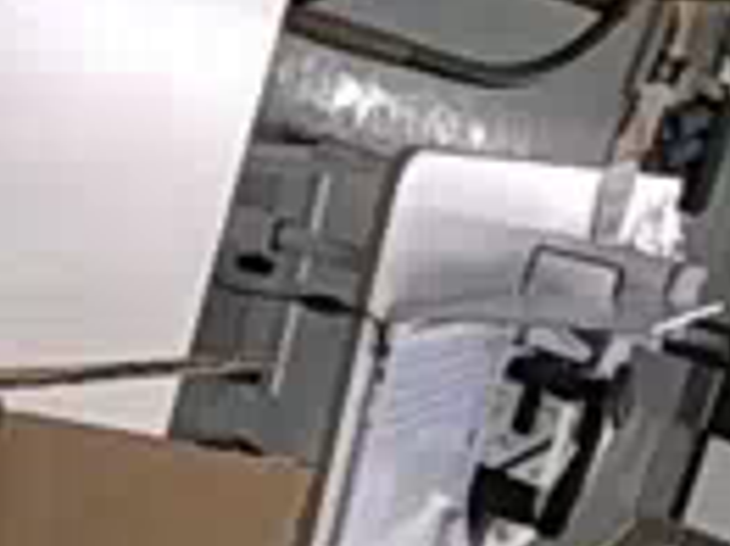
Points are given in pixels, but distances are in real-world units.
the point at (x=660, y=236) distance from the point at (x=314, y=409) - 1063 mm
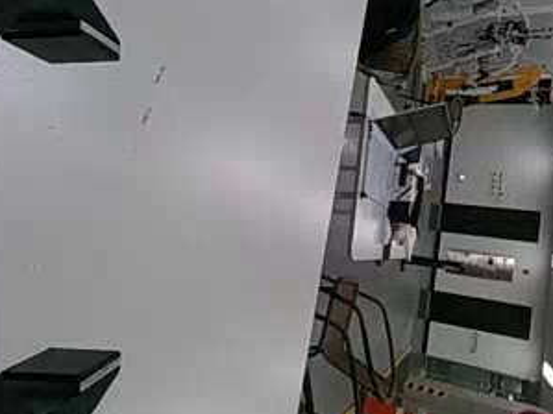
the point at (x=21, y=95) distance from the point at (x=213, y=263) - 237 mm
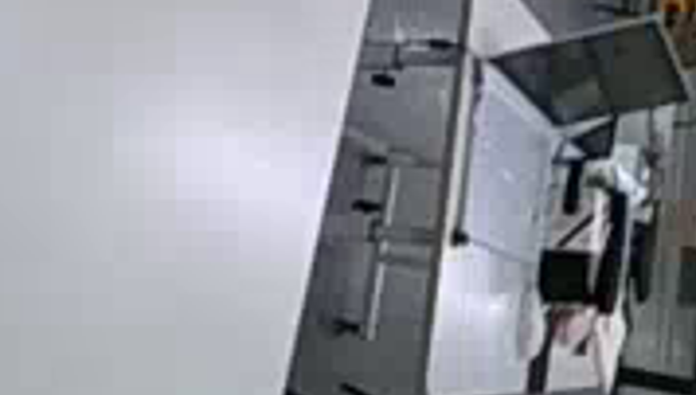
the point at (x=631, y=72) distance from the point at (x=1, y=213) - 1027 mm
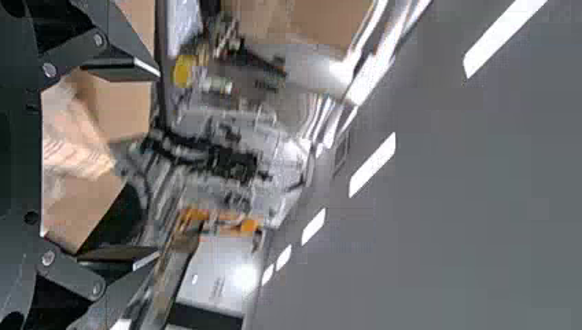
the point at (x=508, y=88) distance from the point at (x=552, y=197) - 944 mm
